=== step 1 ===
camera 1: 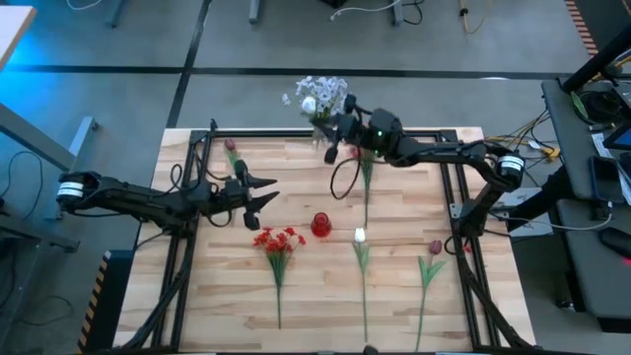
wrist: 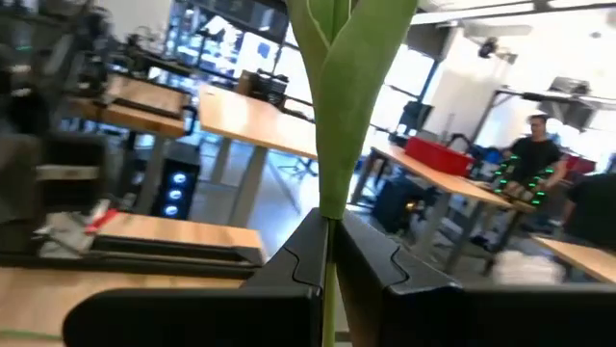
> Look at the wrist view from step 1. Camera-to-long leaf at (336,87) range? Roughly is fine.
about 3 in
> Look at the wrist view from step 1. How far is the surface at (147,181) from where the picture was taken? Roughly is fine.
about 57 in
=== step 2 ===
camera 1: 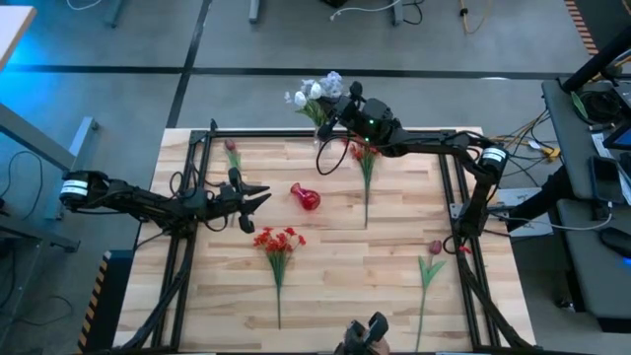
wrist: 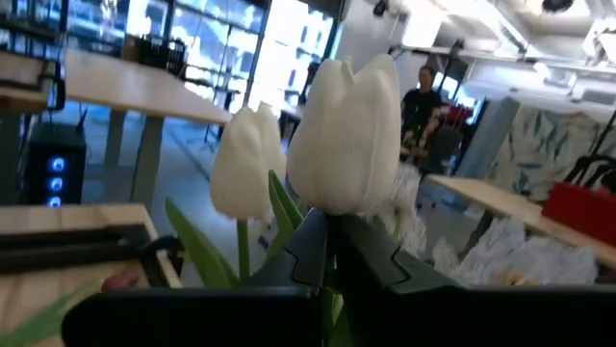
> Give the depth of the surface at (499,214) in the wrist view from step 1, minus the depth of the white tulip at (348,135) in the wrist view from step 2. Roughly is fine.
120 in
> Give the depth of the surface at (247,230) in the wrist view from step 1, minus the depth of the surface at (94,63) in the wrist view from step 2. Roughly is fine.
-50 in
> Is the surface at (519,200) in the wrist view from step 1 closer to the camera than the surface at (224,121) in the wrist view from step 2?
nope
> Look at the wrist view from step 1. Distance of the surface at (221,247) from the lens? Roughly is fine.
about 24 in
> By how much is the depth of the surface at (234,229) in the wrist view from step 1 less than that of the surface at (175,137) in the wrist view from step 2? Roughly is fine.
128 in
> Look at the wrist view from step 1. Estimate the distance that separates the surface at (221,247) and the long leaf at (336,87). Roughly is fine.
about 23 in
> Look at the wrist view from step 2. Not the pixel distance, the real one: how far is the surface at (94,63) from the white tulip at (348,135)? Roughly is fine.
about 98 in
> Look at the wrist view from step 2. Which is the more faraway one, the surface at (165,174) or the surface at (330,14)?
the surface at (330,14)
